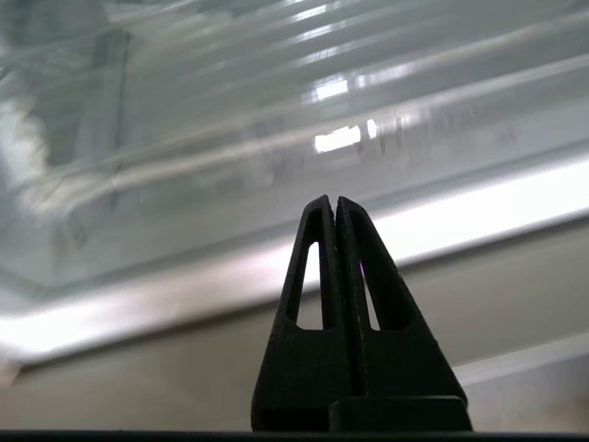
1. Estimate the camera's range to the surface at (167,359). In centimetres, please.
About 24.0 cm.
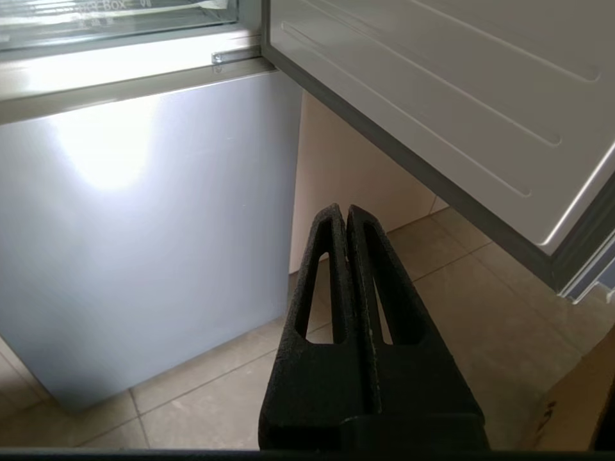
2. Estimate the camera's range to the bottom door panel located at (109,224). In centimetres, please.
About 73.3 cm.
